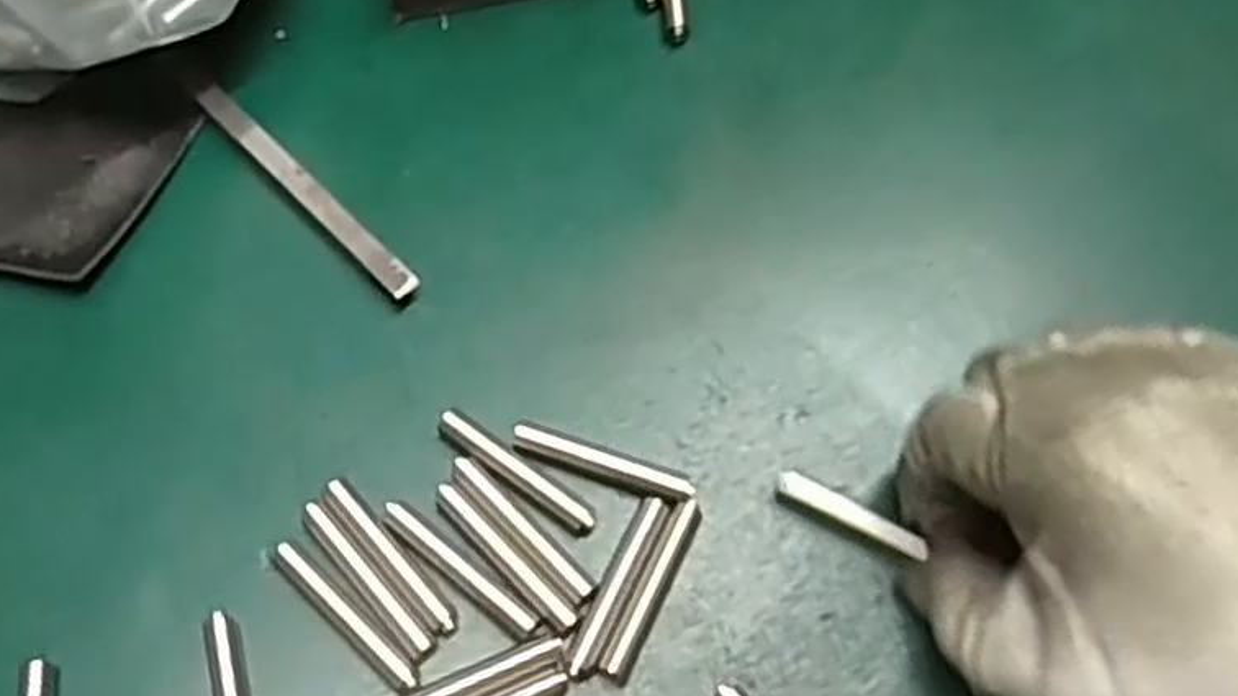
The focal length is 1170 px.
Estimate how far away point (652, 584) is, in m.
0.287
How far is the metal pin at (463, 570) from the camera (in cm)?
29.2
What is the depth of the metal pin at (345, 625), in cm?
28.8
